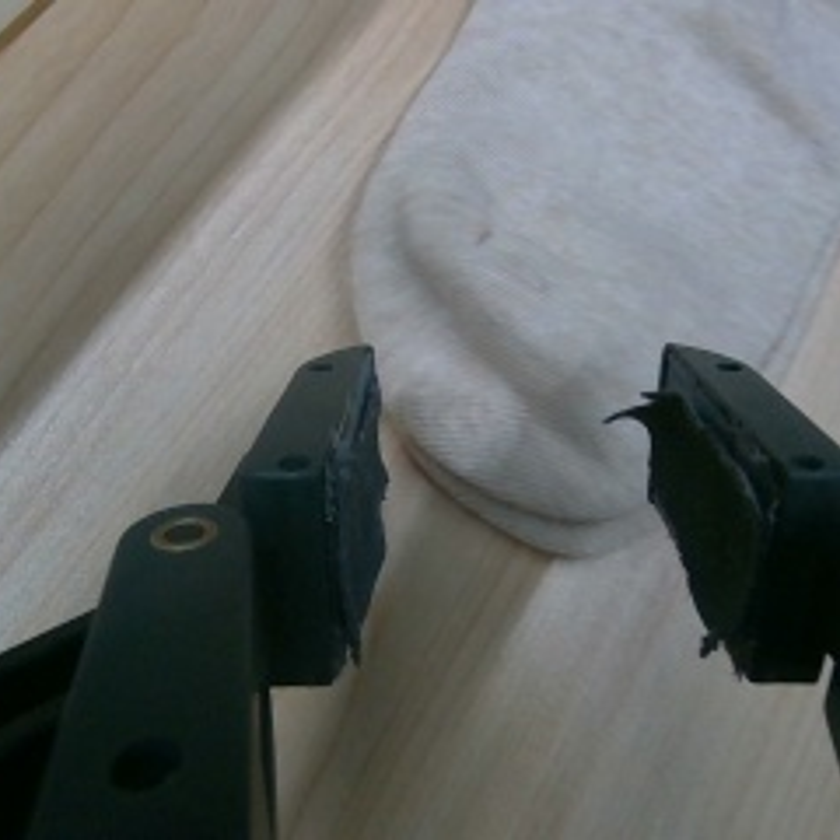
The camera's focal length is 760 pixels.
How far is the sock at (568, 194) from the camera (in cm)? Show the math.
Real size ≈ 8.6 cm
Opposite edges: (406, 119), (809, 307)
Size in the image = √((809 - 406)² + (307 - 119)²) = 445 px
Depth = focal length × real size / size in the image = 760 × 8.6 / 445 = 14.7 cm
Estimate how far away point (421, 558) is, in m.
0.123
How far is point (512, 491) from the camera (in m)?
0.122
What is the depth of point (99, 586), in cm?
11.2
